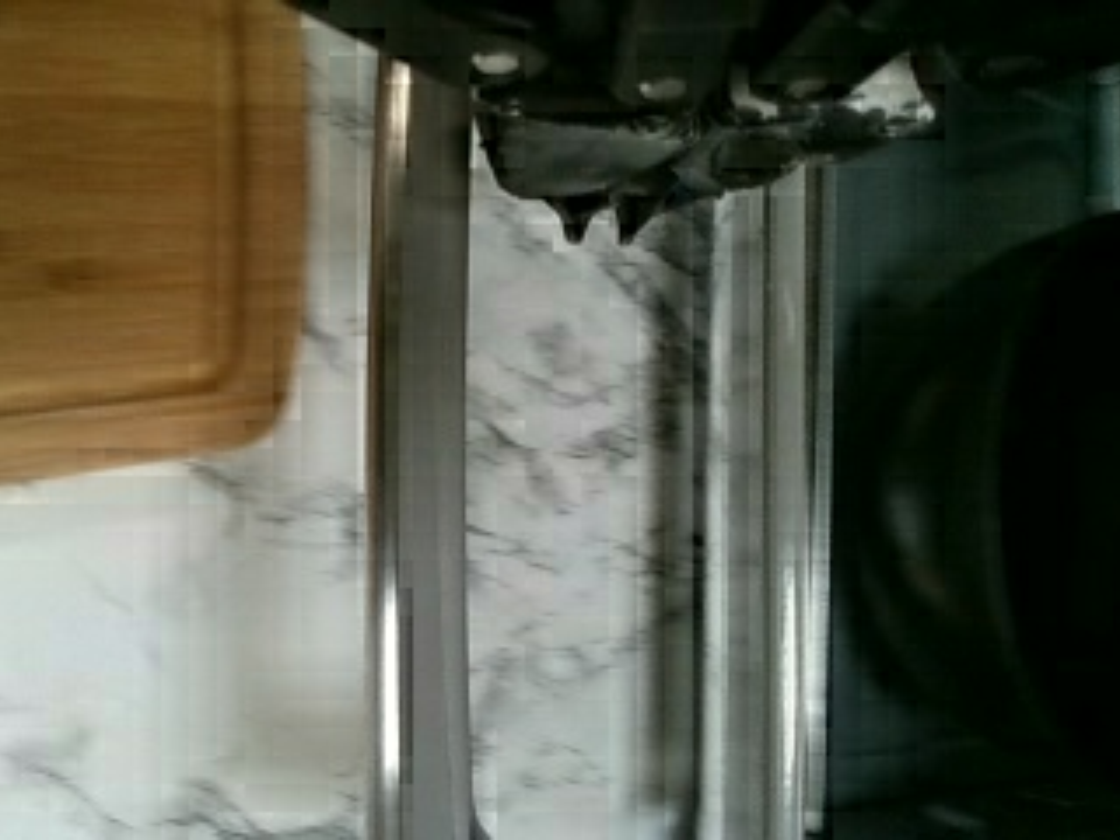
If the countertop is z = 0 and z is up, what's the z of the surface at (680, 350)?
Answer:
About 0 mm.
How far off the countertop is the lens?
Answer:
About 257 mm.
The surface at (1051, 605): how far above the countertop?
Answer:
About 65 mm.
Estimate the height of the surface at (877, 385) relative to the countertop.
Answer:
About 52 mm.
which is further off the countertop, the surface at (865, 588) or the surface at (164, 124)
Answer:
The surface at (865, 588).
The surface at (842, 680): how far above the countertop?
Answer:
About 37 mm.
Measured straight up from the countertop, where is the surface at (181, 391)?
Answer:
About 20 mm.
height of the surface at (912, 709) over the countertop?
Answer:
About 41 mm.
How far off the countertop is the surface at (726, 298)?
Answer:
About 20 mm.
